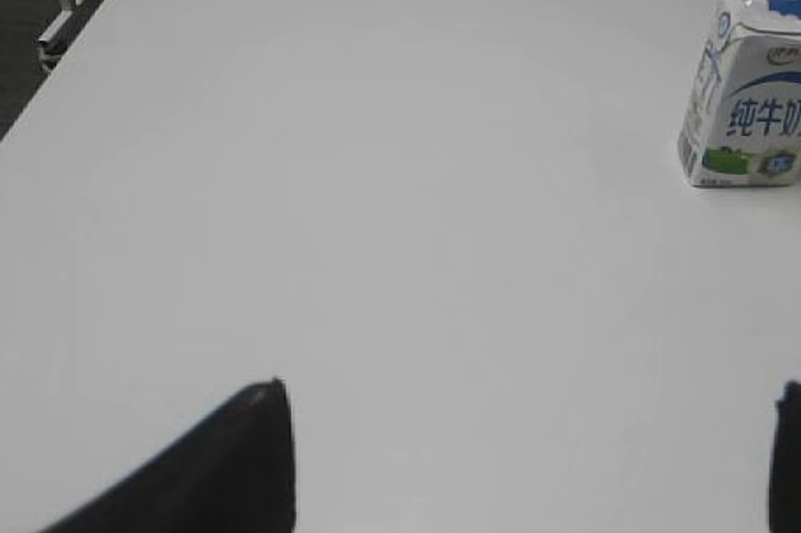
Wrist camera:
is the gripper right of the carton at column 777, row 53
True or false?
False.
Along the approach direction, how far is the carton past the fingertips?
Approximately 35.6 cm.
